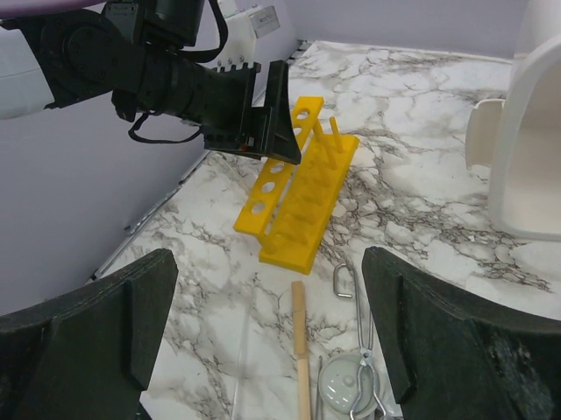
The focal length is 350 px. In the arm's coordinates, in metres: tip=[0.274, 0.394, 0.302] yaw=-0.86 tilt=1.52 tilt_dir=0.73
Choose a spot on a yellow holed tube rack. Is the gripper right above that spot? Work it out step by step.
Yellow holed tube rack: at (289, 245)
Going straight down, the gripper lands at: (364, 377)
Offset right in the picture ~ -0.078 m
Offset up in the picture ~ 0.174 m
Picture right, in the arm's axes = (cos(yaw), sin(yaw)) = (cos(-0.86), sin(-0.86)) = (0.652, -0.758)
Picture up, in the arm's axes = (-sin(yaw), cos(yaw)) = (0.758, 0.652)
Move = offset right * picture right + offset up * picture up = -0.078 * (0.652, -0.758) + 0.174 * (0.758, 0.652) = (0.081, 0.173) m
New position = tip + move = (0.274, 0.394) + (0.081, 0.173) = (0.355, 0.567) m
Distance to move = sqrt(0.081**2 + 0.173**2) = 0.191 m
Lined up (within 0.02 m)? 0.191 >= 0.02, so no
